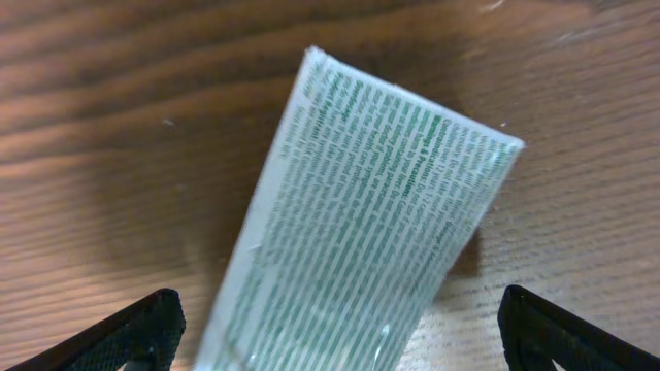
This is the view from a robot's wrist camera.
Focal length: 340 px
For alignment with the white packet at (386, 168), how much vertical motion in the tool frame does the gripper need? (in mm)
up: 44

Report the depth value at the white packet. (in mm) Digits only.
71

Please report the left/right offset of the white packet from the gripper. (in mm)
right: 12

